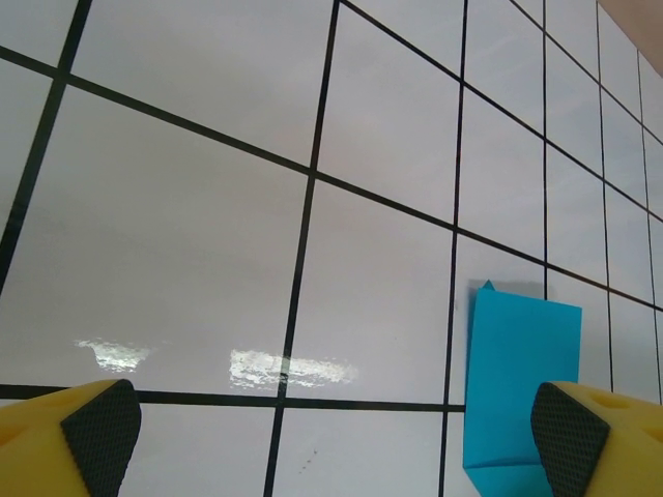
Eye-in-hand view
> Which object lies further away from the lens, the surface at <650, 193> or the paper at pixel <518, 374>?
The surface at <650, 193>
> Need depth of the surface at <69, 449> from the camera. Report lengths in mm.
72mm
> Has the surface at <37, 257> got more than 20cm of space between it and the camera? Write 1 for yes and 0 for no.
0
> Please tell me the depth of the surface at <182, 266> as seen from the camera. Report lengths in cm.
15.0cm
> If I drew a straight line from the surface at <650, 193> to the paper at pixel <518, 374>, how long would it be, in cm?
31.7cm
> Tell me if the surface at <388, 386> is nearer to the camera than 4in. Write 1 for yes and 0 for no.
0
